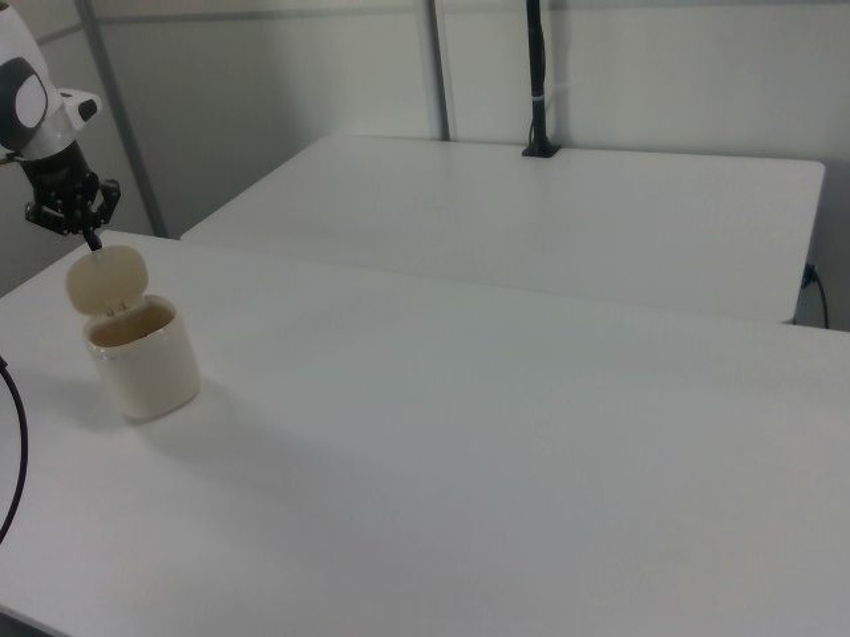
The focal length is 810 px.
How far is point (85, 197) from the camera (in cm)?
108.9
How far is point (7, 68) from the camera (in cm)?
88.1
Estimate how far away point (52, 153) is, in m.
1.00
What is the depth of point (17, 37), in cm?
91.1
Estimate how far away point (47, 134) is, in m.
0.98
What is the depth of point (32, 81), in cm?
90.3
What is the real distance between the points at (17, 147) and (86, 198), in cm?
19.2
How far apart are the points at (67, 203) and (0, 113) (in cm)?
23.5
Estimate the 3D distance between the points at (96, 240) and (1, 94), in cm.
31.0
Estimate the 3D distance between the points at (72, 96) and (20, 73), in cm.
14.7
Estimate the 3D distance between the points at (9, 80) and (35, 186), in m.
0.20
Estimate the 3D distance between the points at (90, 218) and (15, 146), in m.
0.22
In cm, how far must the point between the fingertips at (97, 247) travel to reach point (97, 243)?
1.9
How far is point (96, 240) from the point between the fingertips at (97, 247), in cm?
2.3
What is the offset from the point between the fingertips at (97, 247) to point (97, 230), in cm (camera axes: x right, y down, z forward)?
1.1, -2.2, -2.7
